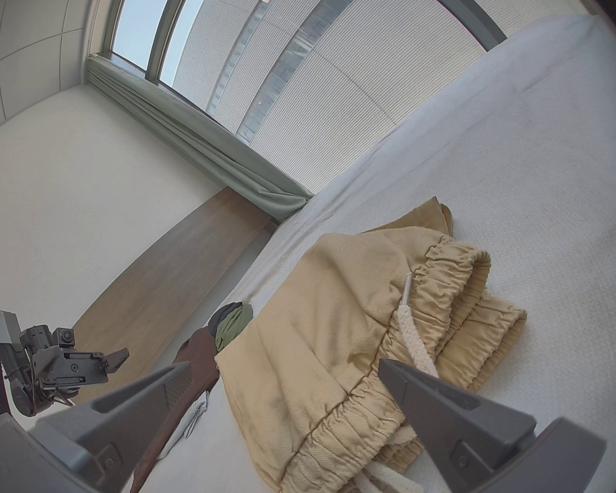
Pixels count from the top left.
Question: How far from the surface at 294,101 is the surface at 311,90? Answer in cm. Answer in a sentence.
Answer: The direct distance between the surface at 311,90 and the surface at 294,101 works out to 11.8 centimetres.

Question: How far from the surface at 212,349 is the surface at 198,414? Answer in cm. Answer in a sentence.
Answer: The direct distance between the surface at 198,414 and the surface at 212,349 works out to 15.1 centimetres.

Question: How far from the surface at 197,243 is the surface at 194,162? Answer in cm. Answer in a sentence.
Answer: The direct distance between the surface at 194,162 and the surface at 197,243 works out to 64.1 centimetres.

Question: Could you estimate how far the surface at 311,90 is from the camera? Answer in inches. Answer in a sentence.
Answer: The z-distance from the camera to the surface at 311,90 is 36.6 inches.

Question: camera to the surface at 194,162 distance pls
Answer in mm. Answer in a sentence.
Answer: Along the camera's viewing axis, the surface at 194,162 is 1210 millimetres out.

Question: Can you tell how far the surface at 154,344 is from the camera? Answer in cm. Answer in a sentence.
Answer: In this image, the depth of the surface at 154,344 is roughly 64.0 centimetres.

